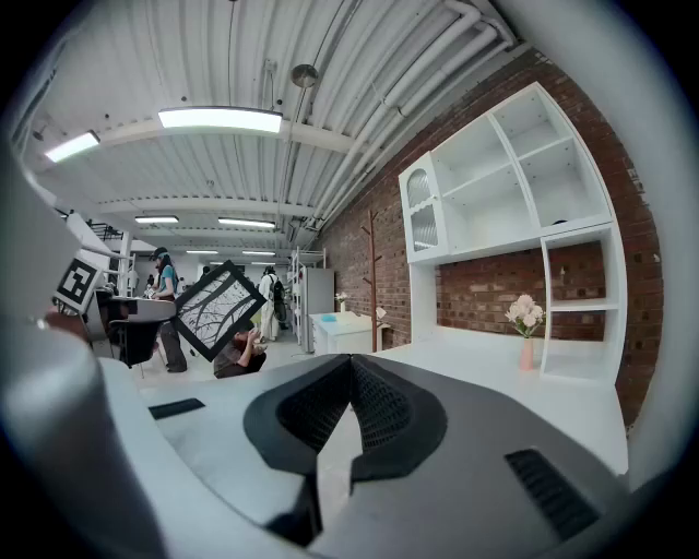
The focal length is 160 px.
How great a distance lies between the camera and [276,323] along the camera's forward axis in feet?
10.179

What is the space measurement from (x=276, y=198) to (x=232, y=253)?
3193 mm

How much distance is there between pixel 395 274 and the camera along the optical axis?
1577 millimetres

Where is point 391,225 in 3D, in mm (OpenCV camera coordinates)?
(413, -489, 1649)

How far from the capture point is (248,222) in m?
3.105

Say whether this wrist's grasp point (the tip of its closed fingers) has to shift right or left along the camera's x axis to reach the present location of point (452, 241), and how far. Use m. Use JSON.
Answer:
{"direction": "right", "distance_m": 0.524}

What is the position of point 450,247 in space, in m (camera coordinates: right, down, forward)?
(0.493, -0.127, 0.748)

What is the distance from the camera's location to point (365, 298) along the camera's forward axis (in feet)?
6.890

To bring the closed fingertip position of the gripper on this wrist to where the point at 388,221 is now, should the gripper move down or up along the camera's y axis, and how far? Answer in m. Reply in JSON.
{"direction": "up", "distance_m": 0.602}

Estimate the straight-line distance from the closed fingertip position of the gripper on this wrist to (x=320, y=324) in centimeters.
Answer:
171.1

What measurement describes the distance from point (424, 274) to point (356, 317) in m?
1.176

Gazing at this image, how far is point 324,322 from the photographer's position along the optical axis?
1.786 m

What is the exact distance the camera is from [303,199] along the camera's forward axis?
10.211 feet

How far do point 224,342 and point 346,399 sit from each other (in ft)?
0.854

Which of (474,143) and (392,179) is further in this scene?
(392,179)

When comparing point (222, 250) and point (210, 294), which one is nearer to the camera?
point (210, 294)

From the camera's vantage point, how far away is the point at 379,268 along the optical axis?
182.8cm

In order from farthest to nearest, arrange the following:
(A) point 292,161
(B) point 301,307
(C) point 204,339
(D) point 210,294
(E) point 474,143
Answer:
(B) point 301,307 → (A) point 292,161 → (E) point 474,143 → (D) point 210,294 → (C) point 204,339

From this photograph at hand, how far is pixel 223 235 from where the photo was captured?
4.122m

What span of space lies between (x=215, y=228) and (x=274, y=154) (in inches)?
144.40

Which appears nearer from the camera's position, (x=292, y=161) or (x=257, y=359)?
(x=257, y=359)

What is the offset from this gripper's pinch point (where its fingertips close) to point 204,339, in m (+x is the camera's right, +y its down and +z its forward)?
(-0.236, 0.057, 0.103)

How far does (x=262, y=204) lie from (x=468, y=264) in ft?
11.600

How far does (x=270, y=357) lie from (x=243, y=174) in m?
3.011

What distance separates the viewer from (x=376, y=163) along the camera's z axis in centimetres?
165.1

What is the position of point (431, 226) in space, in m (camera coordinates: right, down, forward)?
(0.440, -0.253, 0.838)

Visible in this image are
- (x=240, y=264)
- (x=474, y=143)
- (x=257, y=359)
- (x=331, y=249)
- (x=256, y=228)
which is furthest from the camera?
(x=240, y=264)
